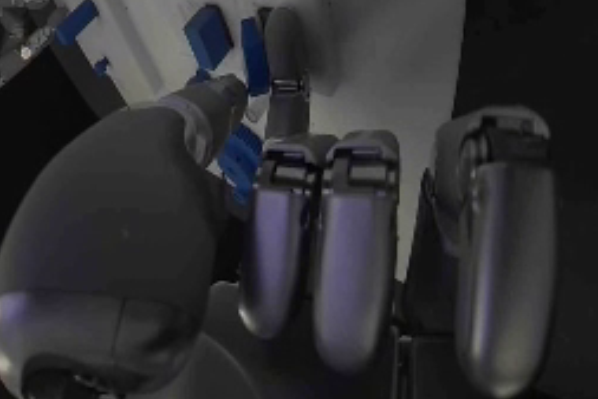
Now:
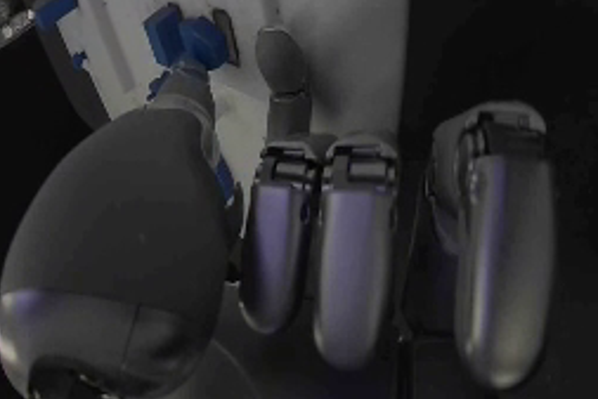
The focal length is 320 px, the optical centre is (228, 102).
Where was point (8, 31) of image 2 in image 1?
[26, 52]
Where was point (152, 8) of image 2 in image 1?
[187, 11]
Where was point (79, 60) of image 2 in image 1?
[101, 68]
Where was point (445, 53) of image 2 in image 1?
[499, 33]
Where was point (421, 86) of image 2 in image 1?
[476, 64]
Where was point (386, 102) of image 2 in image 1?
[443, 83]
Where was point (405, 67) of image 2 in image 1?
[461, 49]
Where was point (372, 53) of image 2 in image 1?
[430, 38]
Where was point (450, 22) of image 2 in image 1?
[504, 4]
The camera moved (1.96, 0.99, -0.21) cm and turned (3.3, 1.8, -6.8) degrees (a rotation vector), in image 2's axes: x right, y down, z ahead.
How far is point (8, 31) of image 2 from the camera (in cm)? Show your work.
Match in image 1: (26, 52)
Lens distortion: too large to triangulate
Depth ≈ 28.7 cm
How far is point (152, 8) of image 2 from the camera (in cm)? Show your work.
Match in image 1: (187, 11)
Lens distortion: too large to triangulate
Depth ≈ 17.8 cm
